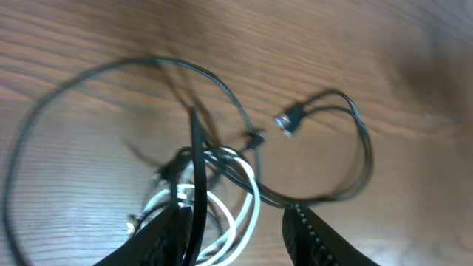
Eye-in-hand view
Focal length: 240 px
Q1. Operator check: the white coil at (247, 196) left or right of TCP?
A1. Going by the photo, right.

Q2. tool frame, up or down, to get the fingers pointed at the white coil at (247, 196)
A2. The gripper should go down.

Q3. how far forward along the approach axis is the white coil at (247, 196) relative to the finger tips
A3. It's 0.157 metres.

